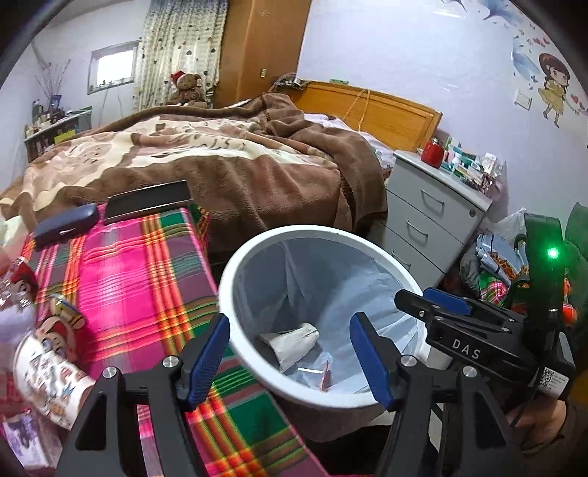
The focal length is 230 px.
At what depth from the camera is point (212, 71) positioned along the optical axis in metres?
1.665

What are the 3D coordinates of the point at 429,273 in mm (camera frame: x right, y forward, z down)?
(518, 741, 60)

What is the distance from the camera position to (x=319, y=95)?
1.339m

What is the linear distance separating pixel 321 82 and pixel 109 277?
1772mm

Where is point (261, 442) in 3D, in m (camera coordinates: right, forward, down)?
(-0.022, 0.122, 0.134)

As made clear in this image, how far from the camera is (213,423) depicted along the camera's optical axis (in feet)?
0.414

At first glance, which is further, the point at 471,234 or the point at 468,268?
the point at 471,234

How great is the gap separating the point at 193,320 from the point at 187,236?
127mm

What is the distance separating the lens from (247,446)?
117 millimetres

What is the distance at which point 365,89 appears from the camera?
3.431 feet

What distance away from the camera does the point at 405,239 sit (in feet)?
2.600

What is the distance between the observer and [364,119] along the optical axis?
3.648 ft

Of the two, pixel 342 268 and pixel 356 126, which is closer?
pixel 342 268

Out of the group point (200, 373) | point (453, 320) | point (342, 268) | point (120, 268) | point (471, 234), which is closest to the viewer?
point (200, 373)

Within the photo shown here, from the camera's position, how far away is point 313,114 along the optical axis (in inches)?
49.95

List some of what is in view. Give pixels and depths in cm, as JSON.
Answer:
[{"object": "plaid-covered tabletop", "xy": [121, 279], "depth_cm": 19.9}]

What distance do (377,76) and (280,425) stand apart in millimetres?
1623

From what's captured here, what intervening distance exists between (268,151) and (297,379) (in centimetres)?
64.3
